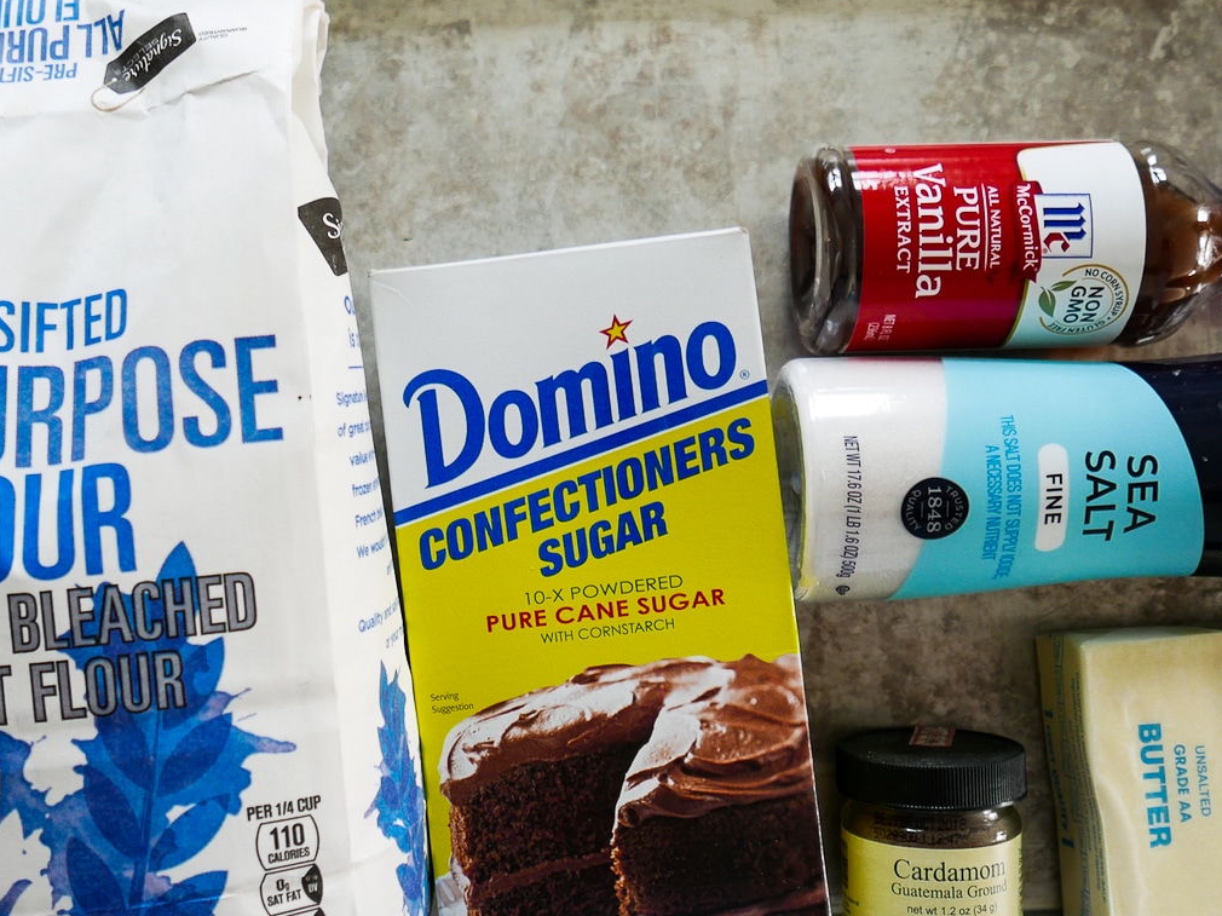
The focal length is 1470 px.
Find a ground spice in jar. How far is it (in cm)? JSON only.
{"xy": [931, 848], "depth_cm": 34.7}
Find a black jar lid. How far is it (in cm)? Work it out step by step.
Position in the image: (931, 768)
Edge pixels: (835, 765), (1024, 772)
Apparent size = √((1024 − 835)² + (772 − 765)²) = 189 px
True size ≈ 4.5 cm
Depth = focal length × true size ÷ apparent size = 1470 × 4.5 ÷ 189 = 35.0 cm
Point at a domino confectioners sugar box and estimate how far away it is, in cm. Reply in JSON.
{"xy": [597, 614], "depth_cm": 35.5}
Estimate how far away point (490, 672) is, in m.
0.354
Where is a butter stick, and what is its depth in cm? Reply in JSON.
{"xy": [1147, 788], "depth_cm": 35.9}
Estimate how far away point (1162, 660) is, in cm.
36.1
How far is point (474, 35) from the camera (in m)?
0.392
